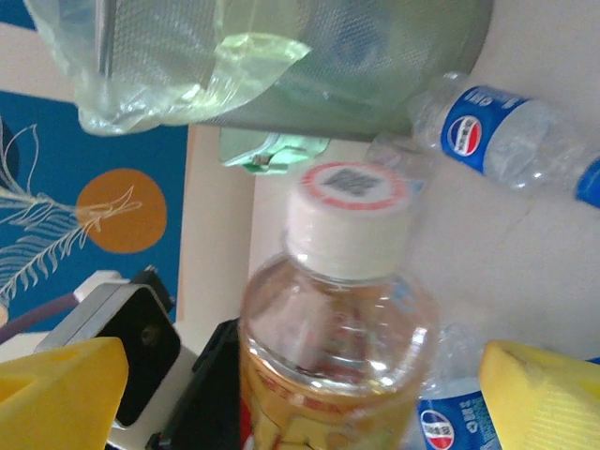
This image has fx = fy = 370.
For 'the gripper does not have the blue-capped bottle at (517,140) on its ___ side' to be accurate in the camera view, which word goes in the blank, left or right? left
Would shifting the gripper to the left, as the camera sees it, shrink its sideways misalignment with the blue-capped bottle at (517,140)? no
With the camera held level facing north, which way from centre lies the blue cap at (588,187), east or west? east
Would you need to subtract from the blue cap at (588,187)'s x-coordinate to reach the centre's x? yes
